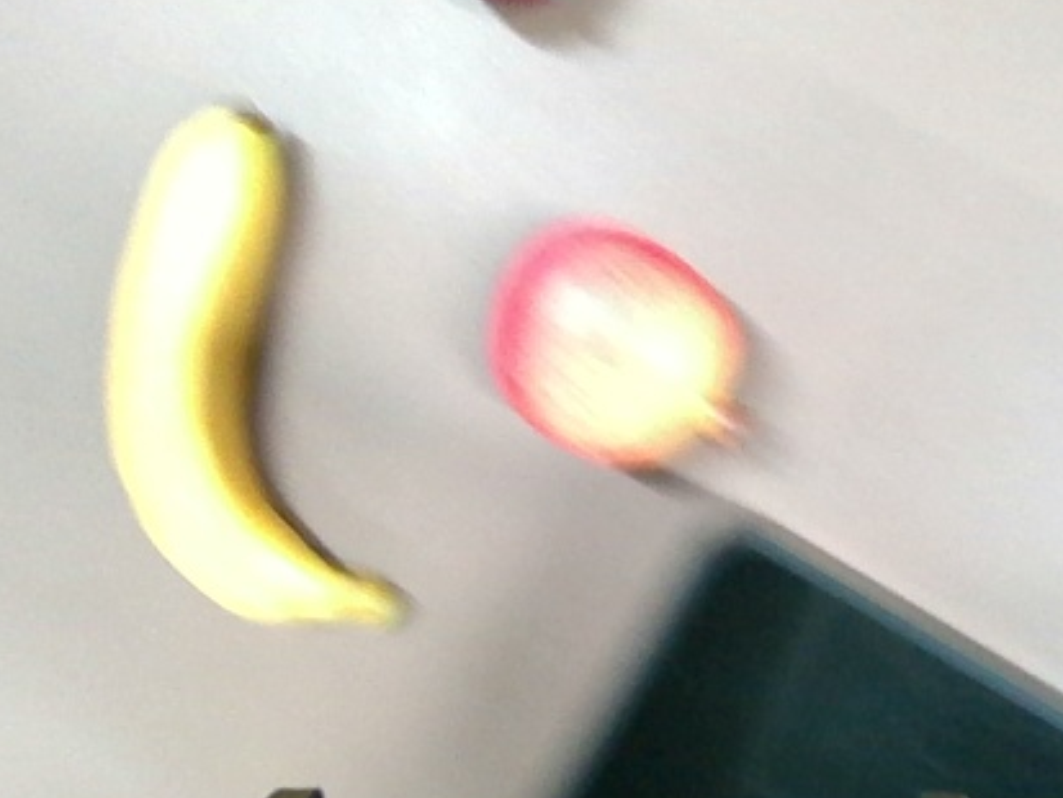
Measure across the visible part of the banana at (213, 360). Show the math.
Actual size: about 18.7 cm
Edges: (159, 153), (282, 621)
Size in the image = sqrt((282 - 159)^2 + (621 - 153)^2) = 484 px
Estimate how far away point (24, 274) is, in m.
0.393
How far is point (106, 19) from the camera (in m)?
0.379
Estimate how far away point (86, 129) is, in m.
0.384
